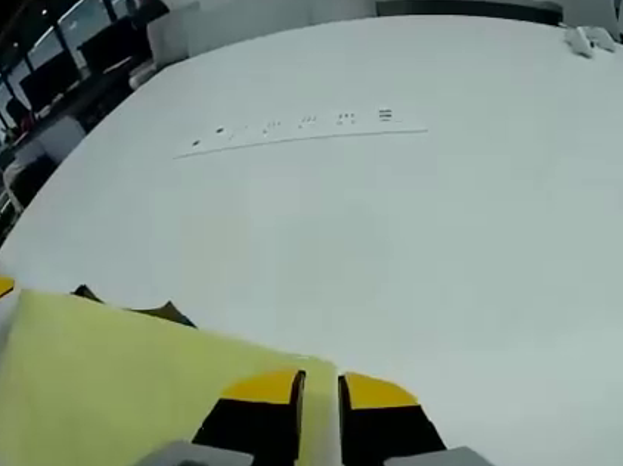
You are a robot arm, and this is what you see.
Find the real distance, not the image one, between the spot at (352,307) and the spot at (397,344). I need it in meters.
0.034 m
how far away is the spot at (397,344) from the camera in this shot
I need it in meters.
Maybe 0.152 m.
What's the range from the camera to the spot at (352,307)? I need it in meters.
It's roughly 0.173 m from the lens.
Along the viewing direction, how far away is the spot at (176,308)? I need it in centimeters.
Depth: 20.0 cm.
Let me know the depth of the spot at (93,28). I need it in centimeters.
The spot at (93,28) sits about 238.1 cm away.
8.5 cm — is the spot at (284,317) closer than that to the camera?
No.
